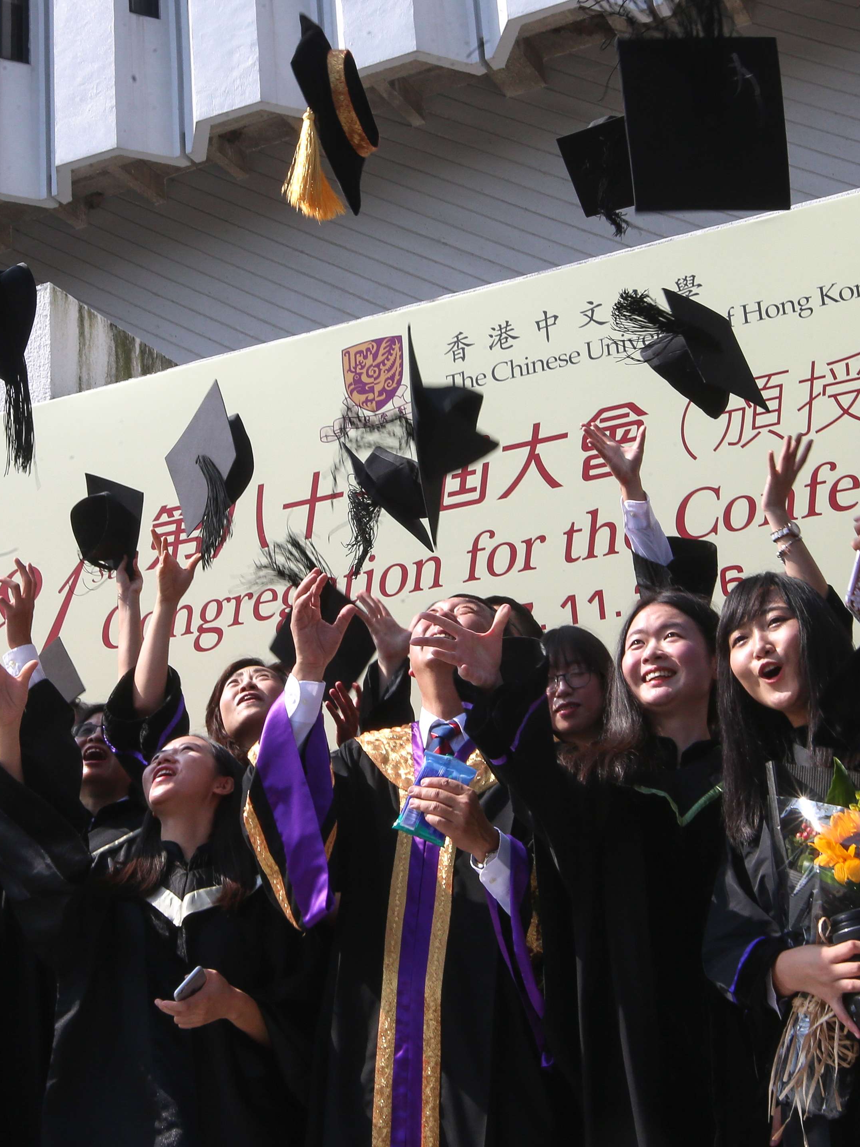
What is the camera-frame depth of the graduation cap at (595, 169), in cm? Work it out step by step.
Opposite edges: (584, 129), (623, 235)
Real size across the line of sight ~ 28.1 cm
Size in the image = sqrt((623 - 584)**2 + (235 - 129)**2) = 113 px
Focal length ~ 1570 px
Depth = focal length * real size / size in the image = 1570 * 28.1 / 113 = 390.4 cm
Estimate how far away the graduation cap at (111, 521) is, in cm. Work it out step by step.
Opposite edges: (106, 478), (106, 570)
Real size across the line of sight ~ 25.2 cm
Size in the image = 570 - 478 = 92 px
Depth = focal length * real size / size in the image = 1570 * 25.2 / 92 = 430.0 cm
